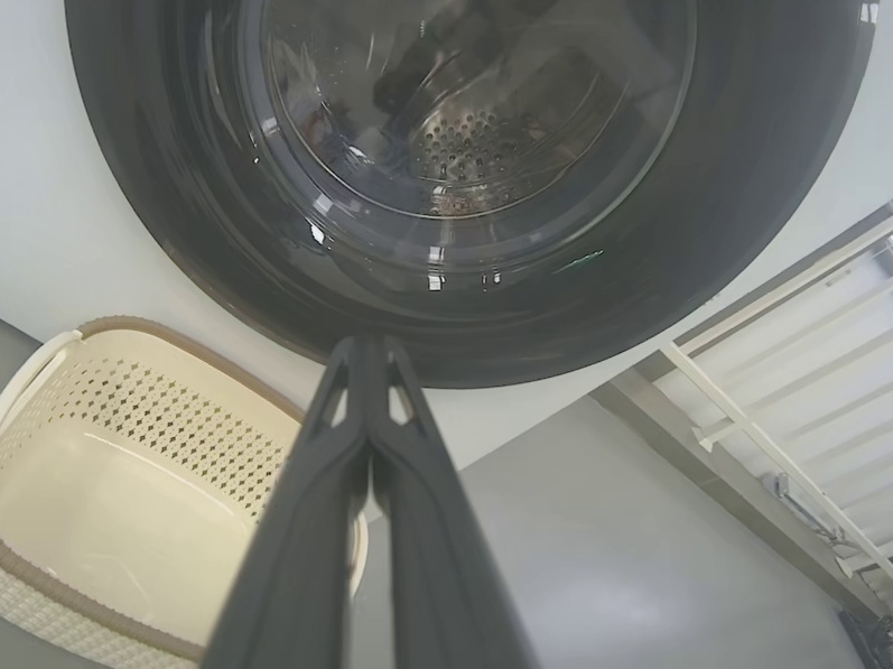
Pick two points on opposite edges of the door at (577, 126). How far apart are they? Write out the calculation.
Physical span ≈ 46.8 cm
Endpoints: (92, 126), (844, 126)
Apparent span = 844 - 92 = 752 px
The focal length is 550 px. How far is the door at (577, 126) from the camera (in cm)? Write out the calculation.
Depth = focal length × physical span / apparent span = 550 × 46.8 / 752 = 34.2 cm
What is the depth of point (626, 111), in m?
0.36
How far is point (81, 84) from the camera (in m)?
0.34
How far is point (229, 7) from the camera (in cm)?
34.1
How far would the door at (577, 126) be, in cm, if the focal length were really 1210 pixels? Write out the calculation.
Depth = focal length × physical span / apparent span = 1210 × 46.8 / 752 = 75.3 cm
